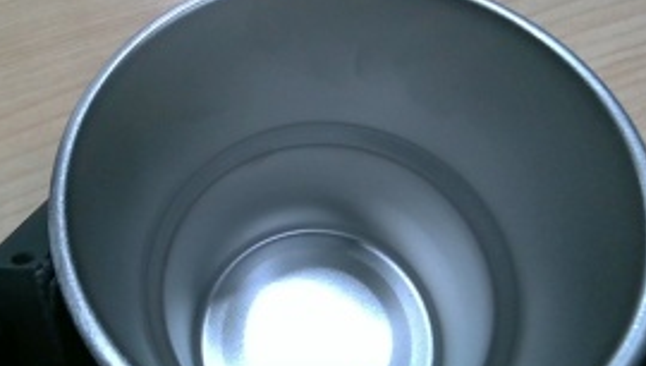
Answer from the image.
**Question:** The steel cup near x=355, y=247 is how far from the camera (cm)? Just the number.
**Answer:** 11.6

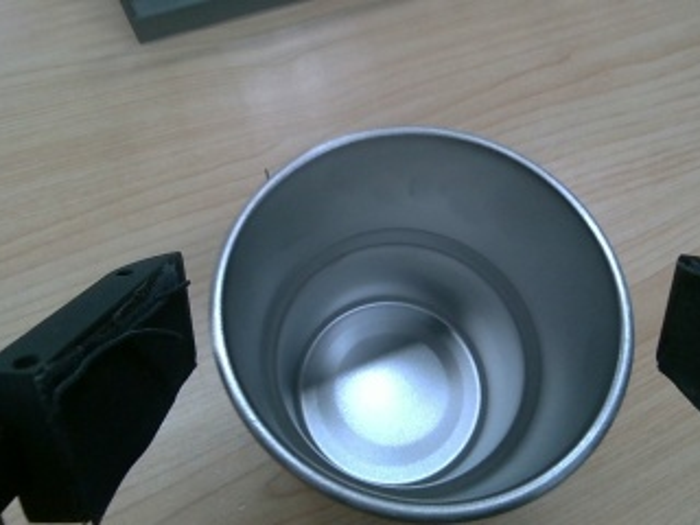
**Question:** The cup near x=421, y=329 is how far from the camera (cm)? Just the number.
**Answer:** 14.8

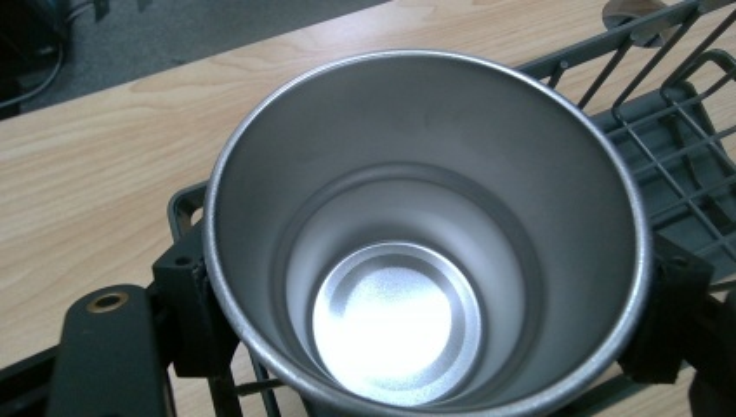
**Question:** Pixel x=23, y=258 is how far from the camera (cm)? Just the number.
**Answer:** 20.9

